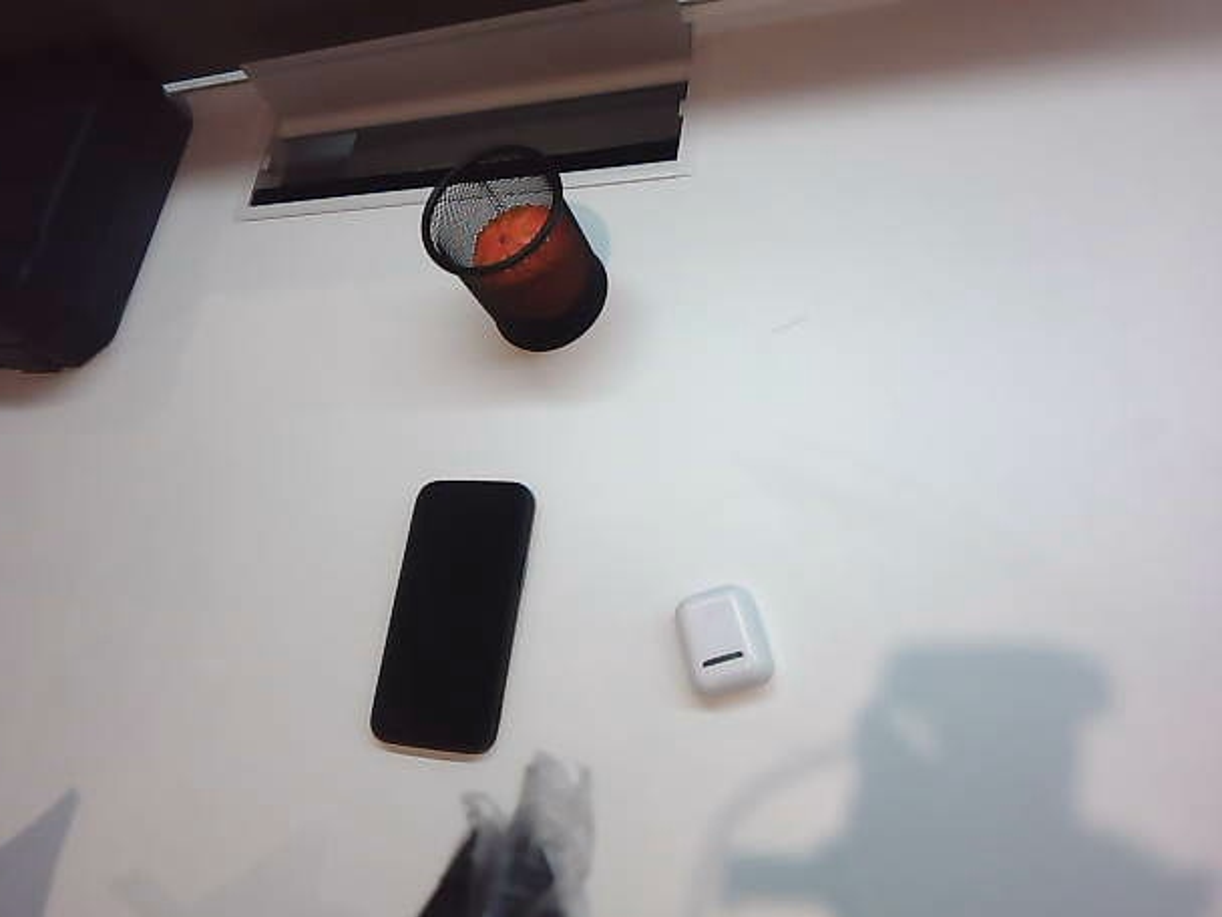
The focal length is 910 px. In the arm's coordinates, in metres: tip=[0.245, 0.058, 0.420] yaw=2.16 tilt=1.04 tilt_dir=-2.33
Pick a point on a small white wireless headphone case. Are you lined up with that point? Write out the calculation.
Small white wireless headphone case: pixel (724, 636)
Spot straight below the gripper: (872, 907)
Offset right in the image ≈ -0.058 m
Offset up in the image ≈ 0.126 m
Image right, in the arm's axes = (cos(yaw), sin(yaw)) = (cos(2.16), sin(2.16)) = (-0.556, 0.831)
Image up, in the arm's axes = (-sin(yaw), cos(yaw)) = (-0.831, -0.556)
Move = offset right × image right + offset up × image up = -0.058 × (-0.556, 0.831) + 0.126 × (-0.831, -0.556) = (-0.072, -0.118) m
Goal = tip + move = (0.245, 0.058) + (-0.072, -0.118) = (0.173, -0.060) m
Length of the move = √((-0.072)² + (-0.118)²) = 0.138 m
Lined up (within 0.02 m)? 0.138 ≥ 0.02, so no
